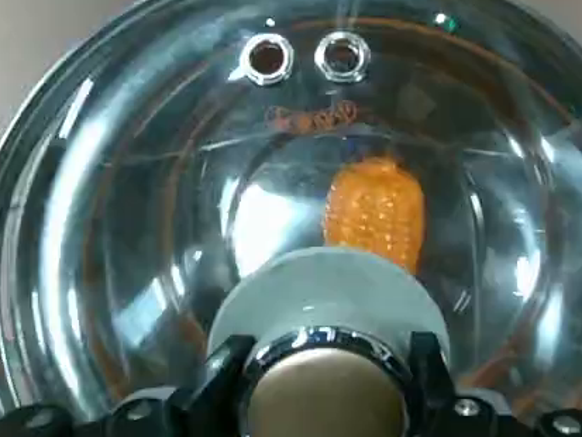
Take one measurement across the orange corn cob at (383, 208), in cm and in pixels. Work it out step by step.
Actual size ≈ 4.5 cm
Edge pixels: (330, 190), (424, 223)
Size in pixels = √((424 - 330)² + (223 - 190)²) = 100 px
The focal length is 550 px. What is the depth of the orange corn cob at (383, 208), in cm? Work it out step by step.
Distance = focal length · actual size / size in pixels = 550 · 4.5 / 100 = 24.8 cm
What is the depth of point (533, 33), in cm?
19.5
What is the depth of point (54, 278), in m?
0.198
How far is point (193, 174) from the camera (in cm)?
23.1
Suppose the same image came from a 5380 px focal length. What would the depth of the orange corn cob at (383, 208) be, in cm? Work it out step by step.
Distance = focal length · actual size / size in pixels = 5380 · 4.5 / 100 = 242.1 cm
